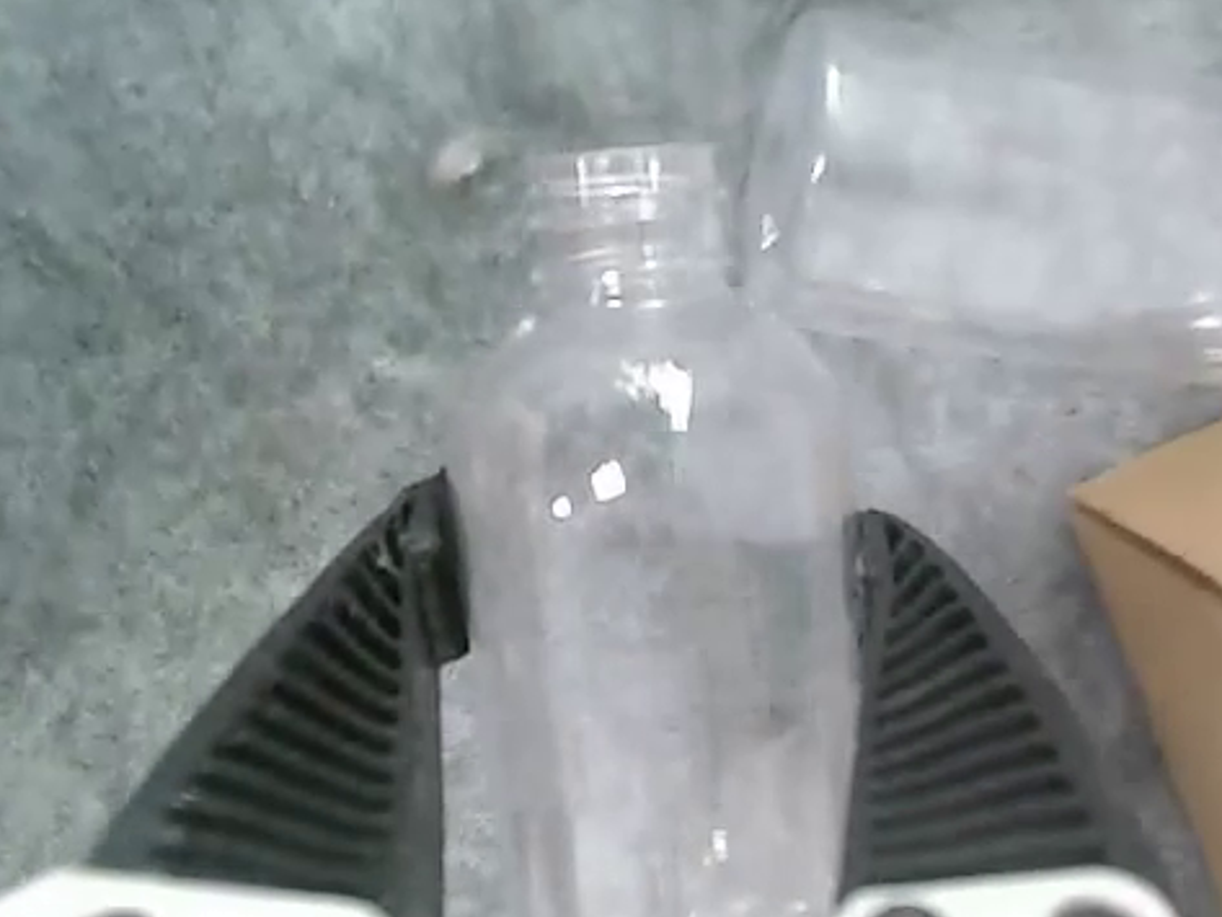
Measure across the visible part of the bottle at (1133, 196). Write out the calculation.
Real size ≈ 4.7 cm
Opposite edges: (1103, 370), (1156, 72)
Size in pixels = √((1156 − 1103)² + (370 − 72)²) = 303 px
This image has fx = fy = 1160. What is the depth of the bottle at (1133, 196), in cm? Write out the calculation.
Distance from the camera = focal length × real size / size in pixels = 1160 × 4.7 / 303 = 18.0 cm
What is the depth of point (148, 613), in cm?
17.3
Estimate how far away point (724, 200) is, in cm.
17.4
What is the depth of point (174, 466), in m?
0.171
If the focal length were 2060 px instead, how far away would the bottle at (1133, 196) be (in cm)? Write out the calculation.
Distance from the camera = focal length × real size / size in pixels = 2060 × 4.7 / 303 = 32.0 cm
